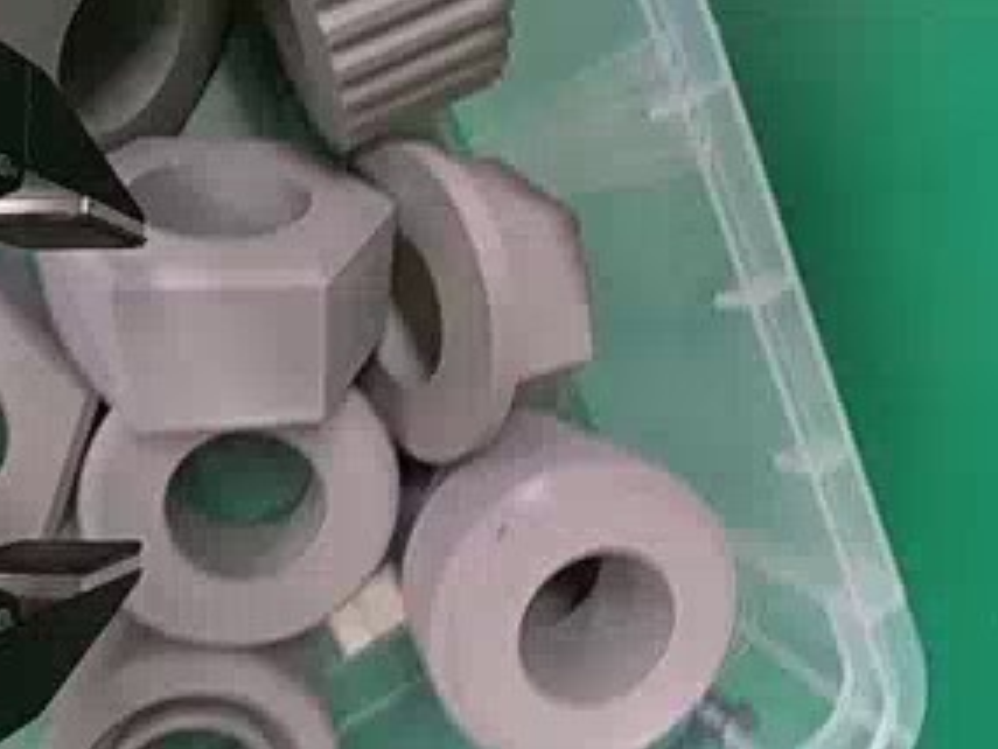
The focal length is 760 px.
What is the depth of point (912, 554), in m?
0.388
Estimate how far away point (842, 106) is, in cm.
33.6
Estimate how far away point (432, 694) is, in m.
0.316
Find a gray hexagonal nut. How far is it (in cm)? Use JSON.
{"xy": [218, 327], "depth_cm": 18.5}
